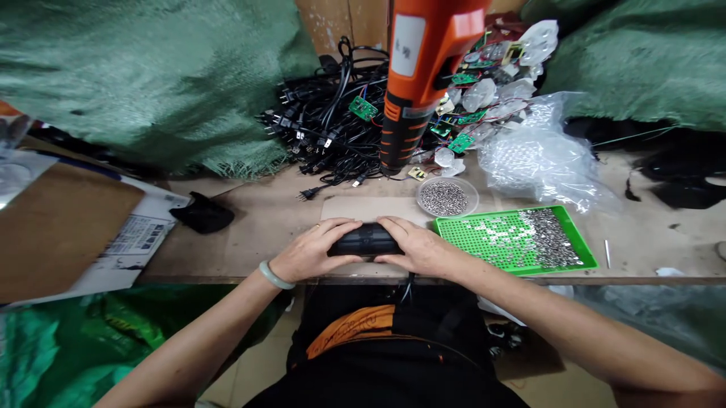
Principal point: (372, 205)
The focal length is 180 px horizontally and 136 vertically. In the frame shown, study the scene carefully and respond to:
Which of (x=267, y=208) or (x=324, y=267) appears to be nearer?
(x=324, y=267)

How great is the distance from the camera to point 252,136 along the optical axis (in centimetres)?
36.0

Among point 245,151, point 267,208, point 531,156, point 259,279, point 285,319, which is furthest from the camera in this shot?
point 285,319

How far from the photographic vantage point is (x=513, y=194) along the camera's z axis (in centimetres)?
35.7

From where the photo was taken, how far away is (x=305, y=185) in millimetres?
428

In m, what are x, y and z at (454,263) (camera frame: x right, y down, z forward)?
(0.116, 0.110, 0.255)

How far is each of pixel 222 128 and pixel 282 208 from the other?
218mm

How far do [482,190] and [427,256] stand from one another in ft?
0.841

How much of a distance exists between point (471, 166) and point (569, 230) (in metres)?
0.244

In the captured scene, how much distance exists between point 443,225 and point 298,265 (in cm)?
27.6

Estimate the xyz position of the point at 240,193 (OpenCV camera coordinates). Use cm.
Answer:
(-31.8, -3.5, 43.0)

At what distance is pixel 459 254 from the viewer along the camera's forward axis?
27.0cm

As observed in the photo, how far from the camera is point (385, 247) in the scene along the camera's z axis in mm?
292

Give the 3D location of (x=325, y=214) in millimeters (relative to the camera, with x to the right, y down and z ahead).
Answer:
(-106, 28, 395)

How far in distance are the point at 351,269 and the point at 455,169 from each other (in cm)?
34.6

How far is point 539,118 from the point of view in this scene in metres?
0.360

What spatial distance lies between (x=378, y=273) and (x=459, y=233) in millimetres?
188

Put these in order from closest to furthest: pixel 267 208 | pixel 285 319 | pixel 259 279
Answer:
pixel 259 279
pixel 267 208
pixel 285 319

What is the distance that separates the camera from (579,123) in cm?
37.2

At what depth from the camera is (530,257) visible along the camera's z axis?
33.9 cm

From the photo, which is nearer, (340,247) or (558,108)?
(340,247)

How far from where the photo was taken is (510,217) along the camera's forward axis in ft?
1.195
